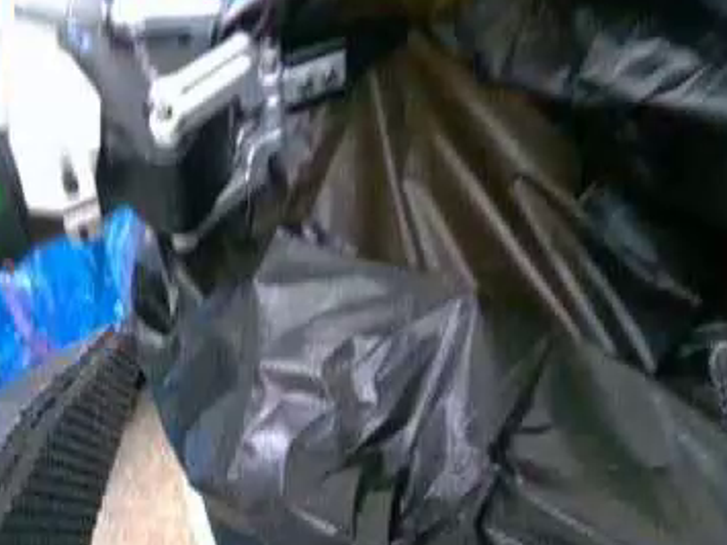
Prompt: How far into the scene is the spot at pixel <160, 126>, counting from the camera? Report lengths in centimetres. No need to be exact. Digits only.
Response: 21

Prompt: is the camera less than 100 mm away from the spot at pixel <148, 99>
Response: No

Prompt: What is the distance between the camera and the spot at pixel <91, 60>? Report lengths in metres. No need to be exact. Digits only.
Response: 0.21

